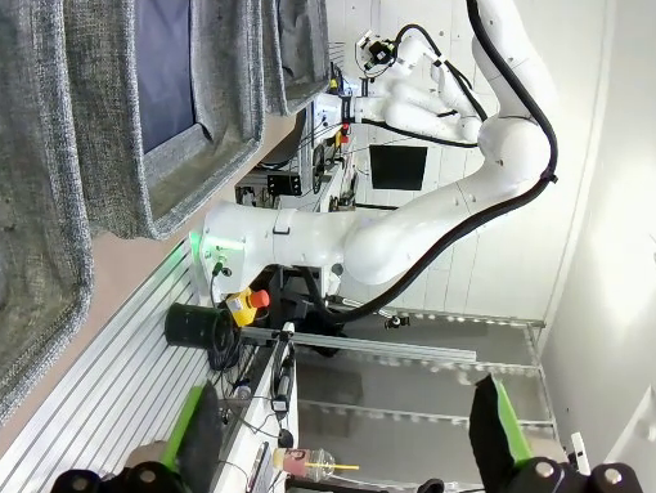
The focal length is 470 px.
Q: Which has the larger distance to the camera, pixel (578, 300) or pixel (652, 429)?
a. pixel (578, 300)
b. pixel (652, 429)
A: a.
Q: Which has the larger distance to the camera, pixel (234, 297) or pixel (472, 318)?
a. pixel (234, 297)
b. pixel (472, 318)
A: b.
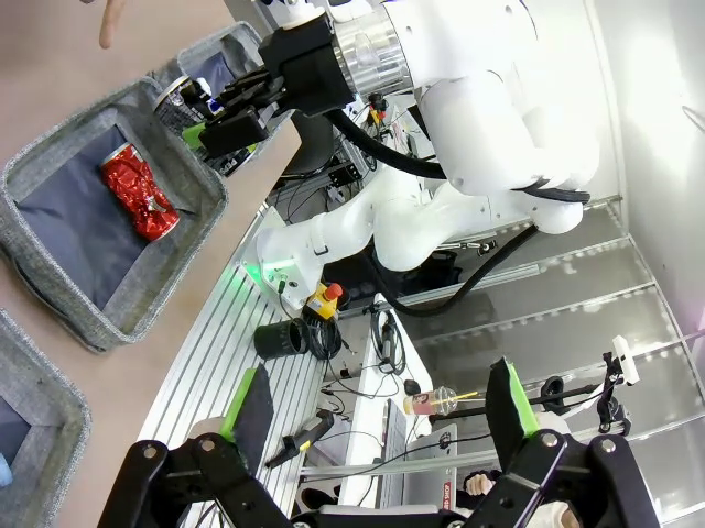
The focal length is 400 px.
Q: Which has the larger distance to the camera, pixel (140, 465) or pixel (476, 79)?
a. pixel (476, 79)
b. pixel (140, 465)
A: a.
Q: Which has the larger distance to the camera, pixel (655, 35) or pixel (382, 320)?
a. pixel (382, 320)
b. pixel (655, 35)
A: b.
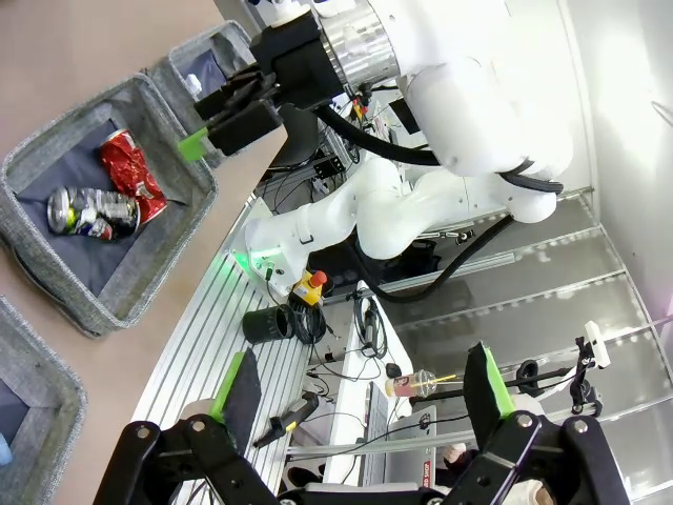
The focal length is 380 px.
Q: Which has the larger distance to the camera, pixel (355, 60) or pixel (515, 289)?
a. pixel (355, 60)
b. pixel (515, 289)
A: b.
Q: Which has the larger distance to the camera, pixel (607, 226) or pixel (563, 340)?
a. pixel (563, 340)
b. pixel (607, 226)
A: b.
